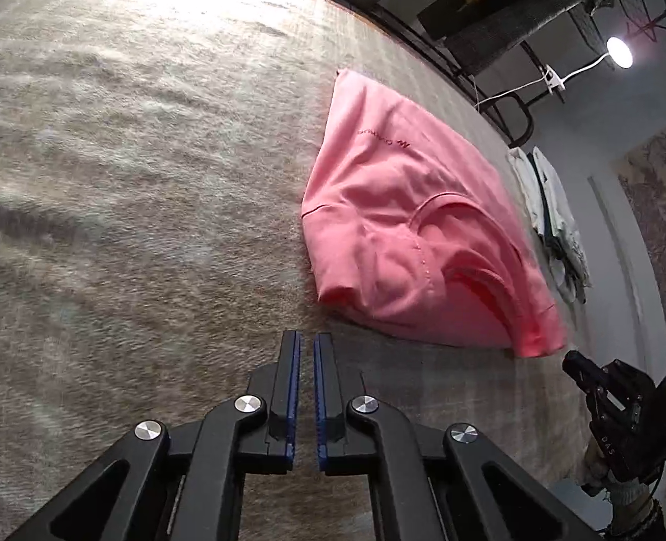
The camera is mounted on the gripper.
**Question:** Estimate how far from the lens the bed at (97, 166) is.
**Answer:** 109 mm from the camera.

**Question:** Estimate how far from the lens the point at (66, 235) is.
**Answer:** 94 mm from the camera.

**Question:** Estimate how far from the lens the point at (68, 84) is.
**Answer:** 103 mm from the camera.

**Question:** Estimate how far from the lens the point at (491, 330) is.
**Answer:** 214 mm from the camera.

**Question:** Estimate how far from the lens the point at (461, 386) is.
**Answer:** 201 mm from the camera.

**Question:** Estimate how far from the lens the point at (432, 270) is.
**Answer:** 162 mm from the camera.

